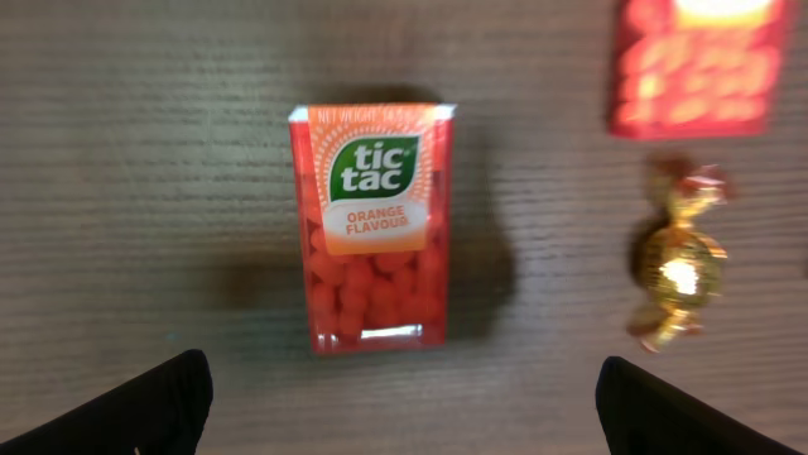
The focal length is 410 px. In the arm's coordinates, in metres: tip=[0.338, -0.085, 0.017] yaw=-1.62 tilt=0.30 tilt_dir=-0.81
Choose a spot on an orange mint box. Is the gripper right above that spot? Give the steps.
Orange mint box: at (373, 247)
Where the gripper would land: (389, 350)
Error right in the picture ≈ -0.003 m
Error up in the picture ≈ 0.029 m
Picture right, in the arm's axes = (cos(yaw), sin(yaw)) = (cos(-1.62), sin(-1.62)) = (-0.049, -0.999)
Picture up, in the arm's axes = (-sin(yaw), cos(yaw)) = (0.999, -0.049)
Move = error right × picture right + error up × picture up = -0.003 × (-0.049, -0.999) + 0.029 × (0.999, -0.049) = (0.029, 0.002) m
Target = tip + move = (0.338, -0.085) + (0.029, 0.002) = (0.367, -0.083) m
Distance to move = √(0.029² + 0.002²) = 0.029 m
Lined up (within 0.02 m)? 0.029 ≥ 0.02, so no
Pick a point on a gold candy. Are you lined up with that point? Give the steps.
Gold candy: at (678, 273)
Where the gripper would land: (389, 350)
Error right in the picture ≈ 0.083 m
Error up in the picture ≈ 0.017 m
Picture right, in the arm's axes = (cos(yaw), sin(yaw)) = (cos(-1.62), sin(-1.62)) = (-0.049, -0.999)
Picture up, in the arm's axes = (-sin(yaw), cos(yaw)) = (0.999, -0.049)
Move = error right × picture right + error up × picture up = 0.083 × (-0.049, -0.999) + 0.017 × (0.999, -0.049) = (0.013, -0.084) m
Target = tip + move = (0.338, -0.085) + (0.013, -0.084) = (0.351, -0.169) m
Distance to move = √(0.013² + (-0.084)²) = 0.085 m
Lined up (within 0.02 m)? 0.085 ≥ 0.02, so no
